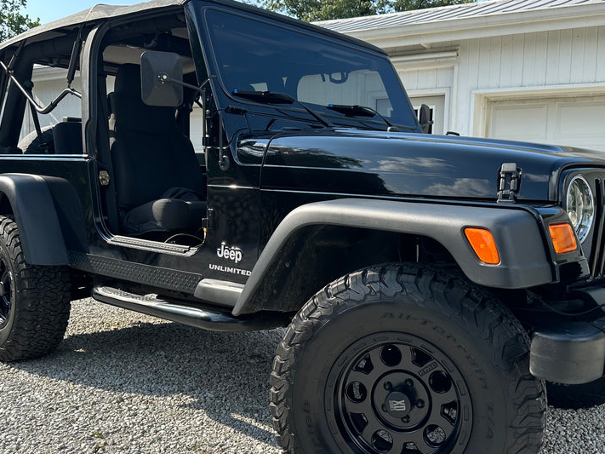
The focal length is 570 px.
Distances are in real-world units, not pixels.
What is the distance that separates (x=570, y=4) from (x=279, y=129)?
506 cm

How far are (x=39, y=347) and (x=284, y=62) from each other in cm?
248

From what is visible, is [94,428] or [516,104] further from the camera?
[516,104]

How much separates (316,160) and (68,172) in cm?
193

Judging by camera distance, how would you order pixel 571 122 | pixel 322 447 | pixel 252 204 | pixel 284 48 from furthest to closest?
pixel 571 122
pixel 284 48
pixel 252 204
pixel 322 447

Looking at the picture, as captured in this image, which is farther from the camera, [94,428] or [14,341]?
[14,341]

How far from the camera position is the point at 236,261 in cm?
269

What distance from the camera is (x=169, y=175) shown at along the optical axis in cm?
393

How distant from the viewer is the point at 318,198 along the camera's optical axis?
2.38 m

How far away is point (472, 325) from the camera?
183 centimetres

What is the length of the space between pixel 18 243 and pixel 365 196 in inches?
102

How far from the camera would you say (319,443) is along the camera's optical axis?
2107 mm

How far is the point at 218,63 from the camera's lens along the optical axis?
2.84 meters

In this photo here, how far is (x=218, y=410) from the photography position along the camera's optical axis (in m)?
3.20

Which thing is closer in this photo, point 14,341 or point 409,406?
point 409,406

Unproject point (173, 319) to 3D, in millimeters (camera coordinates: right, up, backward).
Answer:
(-660, -477, -2990)

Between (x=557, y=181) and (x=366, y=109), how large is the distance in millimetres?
1544

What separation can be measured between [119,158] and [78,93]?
0.44 metres

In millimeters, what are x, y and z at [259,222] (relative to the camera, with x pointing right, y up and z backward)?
(-188, 19, -2595)

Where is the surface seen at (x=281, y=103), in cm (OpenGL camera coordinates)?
(-10, 62, -292)

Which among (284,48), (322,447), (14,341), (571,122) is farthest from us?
(571,122)

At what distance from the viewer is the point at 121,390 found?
3496 mm

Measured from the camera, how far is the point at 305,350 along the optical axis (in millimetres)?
2135
